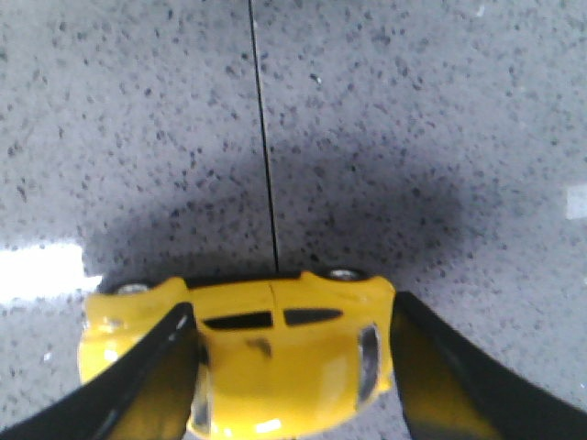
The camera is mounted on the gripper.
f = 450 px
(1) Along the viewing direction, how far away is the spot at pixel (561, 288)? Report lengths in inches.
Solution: 7.1 inches.
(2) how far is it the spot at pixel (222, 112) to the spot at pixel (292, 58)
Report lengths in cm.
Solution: 2.9 centimeters.
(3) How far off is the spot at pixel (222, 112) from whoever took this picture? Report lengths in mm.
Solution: 147 millimeters.
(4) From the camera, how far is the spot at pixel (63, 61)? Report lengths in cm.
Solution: 13.7 centimeters.
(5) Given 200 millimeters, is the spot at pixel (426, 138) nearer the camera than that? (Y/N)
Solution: Y.
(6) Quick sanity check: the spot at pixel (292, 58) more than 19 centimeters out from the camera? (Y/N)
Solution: N.
